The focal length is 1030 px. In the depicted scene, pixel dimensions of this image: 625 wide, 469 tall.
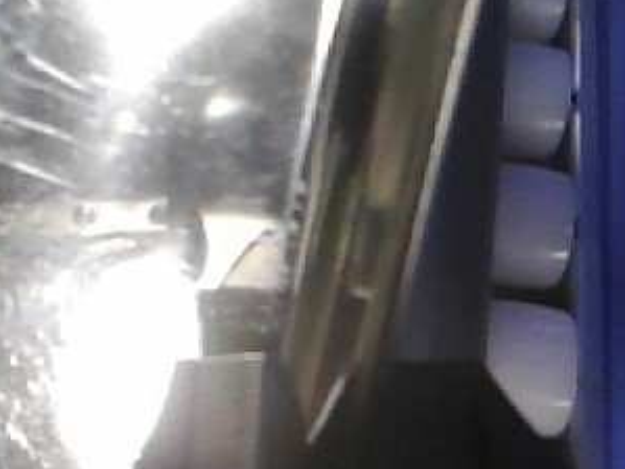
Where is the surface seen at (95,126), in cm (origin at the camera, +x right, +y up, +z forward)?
(-3.2, 1.6, 15.2)

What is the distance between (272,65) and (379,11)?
18mm

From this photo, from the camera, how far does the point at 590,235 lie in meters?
0.275

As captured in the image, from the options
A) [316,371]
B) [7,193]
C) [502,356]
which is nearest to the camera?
[316,371]

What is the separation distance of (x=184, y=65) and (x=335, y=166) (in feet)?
0.092

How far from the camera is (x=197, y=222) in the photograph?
0.493 feet

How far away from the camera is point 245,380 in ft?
0.353

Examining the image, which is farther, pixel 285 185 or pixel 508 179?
pixel 508 179

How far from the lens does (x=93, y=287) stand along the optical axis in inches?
6.05

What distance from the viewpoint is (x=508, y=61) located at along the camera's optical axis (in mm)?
260

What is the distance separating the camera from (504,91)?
25.8 cm

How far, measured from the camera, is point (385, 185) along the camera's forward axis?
133mm

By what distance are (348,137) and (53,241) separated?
4.8cm

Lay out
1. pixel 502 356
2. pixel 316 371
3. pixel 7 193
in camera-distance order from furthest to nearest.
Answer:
pixel 502 356, pixel 7 193, pixel 316 371

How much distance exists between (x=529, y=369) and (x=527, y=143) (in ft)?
0.182

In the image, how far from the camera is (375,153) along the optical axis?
136mm

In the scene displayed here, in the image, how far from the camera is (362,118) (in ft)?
0.457

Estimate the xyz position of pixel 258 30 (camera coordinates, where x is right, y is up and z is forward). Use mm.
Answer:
(-8, 30, 148)

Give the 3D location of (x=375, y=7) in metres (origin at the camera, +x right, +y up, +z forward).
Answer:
(0.009, 0.031, 0.139)

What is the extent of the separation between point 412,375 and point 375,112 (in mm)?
41

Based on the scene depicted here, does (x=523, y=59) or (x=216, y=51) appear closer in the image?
(x=216, y=51)
